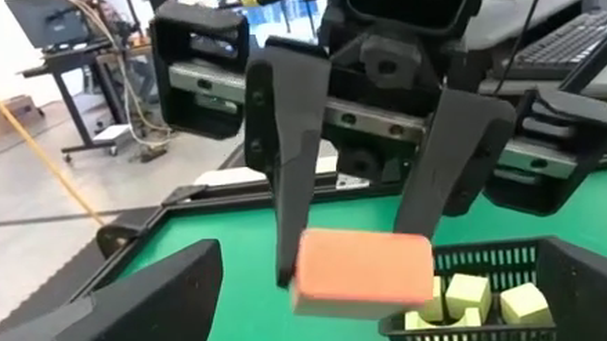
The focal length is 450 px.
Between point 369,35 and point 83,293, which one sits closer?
point 369,35

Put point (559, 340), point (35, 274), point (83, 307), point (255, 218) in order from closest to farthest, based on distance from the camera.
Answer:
point (83, 307), point (559, 340), point (255, 218), point (35, 274)

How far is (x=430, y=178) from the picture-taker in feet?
0.556

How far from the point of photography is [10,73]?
197.18 inches

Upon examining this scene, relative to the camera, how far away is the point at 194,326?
9.3 centimetres

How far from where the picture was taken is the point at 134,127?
4.921 m

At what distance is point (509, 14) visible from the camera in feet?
3.178

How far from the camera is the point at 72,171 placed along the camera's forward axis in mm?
4380

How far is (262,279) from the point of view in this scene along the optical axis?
0.541 meters

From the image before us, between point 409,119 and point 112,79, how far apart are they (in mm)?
5238

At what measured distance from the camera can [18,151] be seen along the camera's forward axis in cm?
533.9

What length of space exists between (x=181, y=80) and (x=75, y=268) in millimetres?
2775

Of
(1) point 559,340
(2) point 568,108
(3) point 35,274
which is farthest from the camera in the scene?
(3) point 35,274

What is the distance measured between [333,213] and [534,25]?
62.5 cm

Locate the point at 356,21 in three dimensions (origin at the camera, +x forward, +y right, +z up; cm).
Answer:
(18.8, 2.2, 6.2)

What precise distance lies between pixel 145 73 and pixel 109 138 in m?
0.822

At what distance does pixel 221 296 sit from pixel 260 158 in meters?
0.378

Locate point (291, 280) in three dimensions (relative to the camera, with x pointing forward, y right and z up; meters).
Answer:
(0.156, -0.004, -0.039)

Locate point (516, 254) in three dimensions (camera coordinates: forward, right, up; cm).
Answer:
(40.1, 20.0, -7.9)

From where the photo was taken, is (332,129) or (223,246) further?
(223,246)

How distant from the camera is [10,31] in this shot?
16.080ft

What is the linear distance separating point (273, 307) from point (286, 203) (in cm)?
34.8

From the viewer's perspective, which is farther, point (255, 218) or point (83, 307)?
point (255, 218)
